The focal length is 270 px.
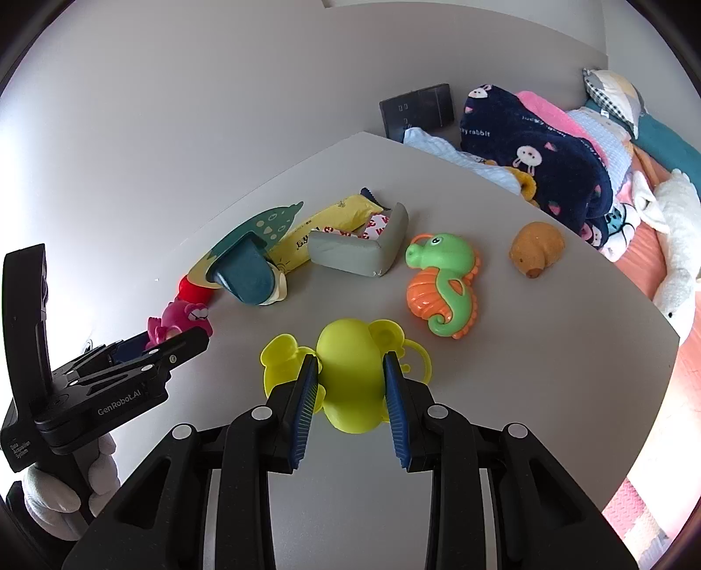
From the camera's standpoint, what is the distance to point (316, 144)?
1.153 feet

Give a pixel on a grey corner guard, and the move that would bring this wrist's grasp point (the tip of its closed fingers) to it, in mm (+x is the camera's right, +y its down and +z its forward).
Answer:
(355, 254), offset (3, -64, 58)

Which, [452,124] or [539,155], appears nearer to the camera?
[539,155]

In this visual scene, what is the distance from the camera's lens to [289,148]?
1.094 ft

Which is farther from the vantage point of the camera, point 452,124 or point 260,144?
point 452,124

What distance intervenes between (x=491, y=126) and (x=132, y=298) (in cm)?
62.3

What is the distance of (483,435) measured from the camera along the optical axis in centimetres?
6.9

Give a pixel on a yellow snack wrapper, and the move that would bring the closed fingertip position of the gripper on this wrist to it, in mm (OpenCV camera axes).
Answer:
(333, 219), offset (-15, -101, 96)

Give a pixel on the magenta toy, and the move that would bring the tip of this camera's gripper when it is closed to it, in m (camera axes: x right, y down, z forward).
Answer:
(184,320), offset (-0.120, -0.018, 0.038)

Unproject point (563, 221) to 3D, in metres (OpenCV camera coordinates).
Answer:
(0.311, -0.107, 0.290)

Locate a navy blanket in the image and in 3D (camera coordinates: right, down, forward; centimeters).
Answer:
(526,145), at (27.4, -23.2, 30.4)

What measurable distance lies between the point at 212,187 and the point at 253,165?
2.50 inches

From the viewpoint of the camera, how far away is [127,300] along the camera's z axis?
0.30m

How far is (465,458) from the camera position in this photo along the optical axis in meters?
0.05

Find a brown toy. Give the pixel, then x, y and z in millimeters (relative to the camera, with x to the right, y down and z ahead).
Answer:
(537, 250), at (132, -31, 155)

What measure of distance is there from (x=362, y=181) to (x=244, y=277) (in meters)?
0.18

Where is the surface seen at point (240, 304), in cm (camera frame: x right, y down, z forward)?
(-9.9, 0.9, 22.8)

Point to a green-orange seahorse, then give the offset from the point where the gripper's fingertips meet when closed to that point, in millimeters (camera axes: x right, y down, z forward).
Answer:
(443, 281), offset (57, -45, 32)

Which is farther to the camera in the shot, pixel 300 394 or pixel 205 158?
pixel 205 158

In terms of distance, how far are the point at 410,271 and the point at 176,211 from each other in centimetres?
31.1

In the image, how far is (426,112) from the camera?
15.41 inches

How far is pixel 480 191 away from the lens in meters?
0.23

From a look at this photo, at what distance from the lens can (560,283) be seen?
6.28 inches
